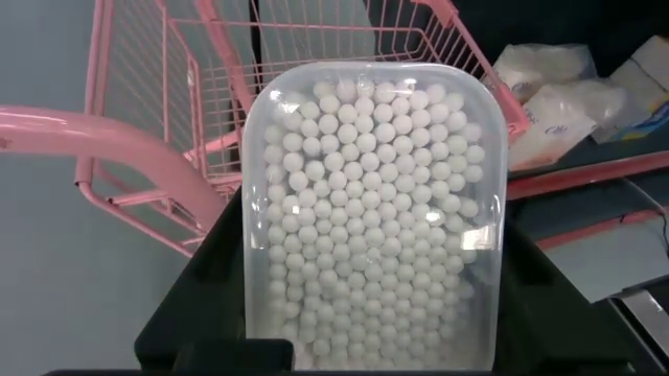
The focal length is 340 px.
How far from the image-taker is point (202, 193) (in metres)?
0.25

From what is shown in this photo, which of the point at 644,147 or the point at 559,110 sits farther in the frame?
the point at 644,147

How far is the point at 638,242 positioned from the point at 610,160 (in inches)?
26.47

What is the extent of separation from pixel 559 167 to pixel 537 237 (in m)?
0.50

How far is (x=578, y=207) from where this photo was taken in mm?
1174

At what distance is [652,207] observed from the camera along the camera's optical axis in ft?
3.94

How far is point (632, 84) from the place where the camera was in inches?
25.64

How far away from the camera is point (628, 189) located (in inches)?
49.32

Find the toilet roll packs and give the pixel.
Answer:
[549,89]

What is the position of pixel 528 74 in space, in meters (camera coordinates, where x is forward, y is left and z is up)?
(0.551, -0.310, 0.192)

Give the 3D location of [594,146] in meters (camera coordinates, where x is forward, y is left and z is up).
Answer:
(0.732, -0.552, 0.101)

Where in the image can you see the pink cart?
[157,136]

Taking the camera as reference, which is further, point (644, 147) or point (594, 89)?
point (644, 147)

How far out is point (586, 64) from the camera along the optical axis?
0.59 m

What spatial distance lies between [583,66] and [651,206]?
3.139 feet

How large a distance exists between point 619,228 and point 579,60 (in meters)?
0.88

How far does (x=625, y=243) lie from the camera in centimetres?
115.2

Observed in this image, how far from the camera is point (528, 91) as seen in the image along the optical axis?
22.49 inches
